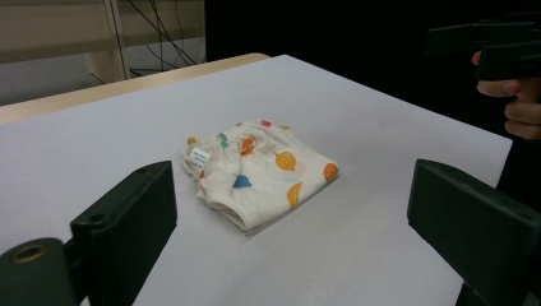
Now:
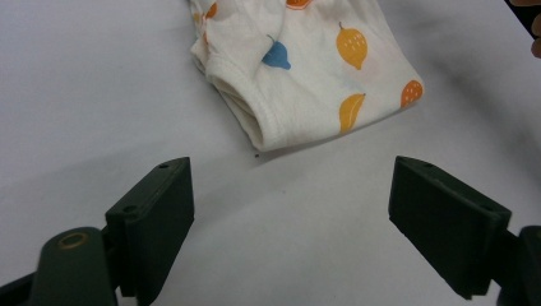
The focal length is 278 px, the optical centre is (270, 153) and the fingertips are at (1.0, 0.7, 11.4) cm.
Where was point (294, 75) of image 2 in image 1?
[254, 188]
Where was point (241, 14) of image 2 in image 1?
[217, 170]
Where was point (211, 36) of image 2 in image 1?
[204, 185]
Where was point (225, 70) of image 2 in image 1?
[214, 197]
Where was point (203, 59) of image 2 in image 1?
[204, 197]
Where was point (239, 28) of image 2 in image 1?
[217, 177]
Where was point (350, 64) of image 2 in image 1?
[287, 170]
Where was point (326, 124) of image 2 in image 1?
[279, 205]
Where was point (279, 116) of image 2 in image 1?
[249, 209]
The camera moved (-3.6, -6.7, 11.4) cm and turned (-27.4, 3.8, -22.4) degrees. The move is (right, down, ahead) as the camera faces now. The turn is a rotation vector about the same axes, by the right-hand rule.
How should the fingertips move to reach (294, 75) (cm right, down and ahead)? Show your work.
Match in image 1: (254, 188)
Lens distortion: small
Corrected for the turn = (254, 188) rotated by (27.4, -3.8, 22.4) degrees = (248, 40)
Parallax in x = 248 - 294 = -46 px
Pixels from centre = 248 - 270 = -22 px
Depth = (focal length * move right - pixels from centre * move ahead) / parallax = (278 * (-3.6) - (-22) * 11.4) / (-46) = (-1000.8 - (-250.8)) / (-46) = -750 / (-46) = 16.3 cm
Right of the camera = (x - centre x) * depth / focal length = (294 - 270) * 16.3 / 278 = 1.4 cm
Down from the camera = (y - centre y) * depth / focal length = (75 - 153) * 16.3 / 278 = -4.6 cm
From the fingertips = (right, down, depth) - fingertips = (1.4, -4.6, 16.3) - (1.0, 0.7, 11.4) = (0.4, -5.3, 4.9) cm
Between the fingers? no
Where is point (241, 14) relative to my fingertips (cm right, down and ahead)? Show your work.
Match in image 1: (217, 170)
Lens distortion: small
Corrected for the turn = (217, 170) rotated by (27.4, -3.8, 22.4) degrees = (216, 3)
Parallax in x = 216 - 241 = -25 px
Pixels from centre = 216 - 270 = -54 px
Depth = (focal length * move right - pixels from centre * move ahead) / parallax = (278 * (-3.6) - (-54) * 11.4) / (-25) = (-1000.8 - (-615.6)) / (-25) = -385.2 / (-25) = 15.4 cm
Right of the camera = (x - centre x) * depth / focal length = (241 - 270) * 15.4 / 278 = -1.6 cm
Down from the camera = (y - centre y) * depth / focal length = (14 - 153) * 15.4 / 278 = -7.7 cm
From the fingertips = (right, down, depth) - fingertips = (-1.6, -7.7, 15.4) - (1.0, 0.7, 11.4) = (-2.6, -8.4, 4.0) cm
Between the fingers? no
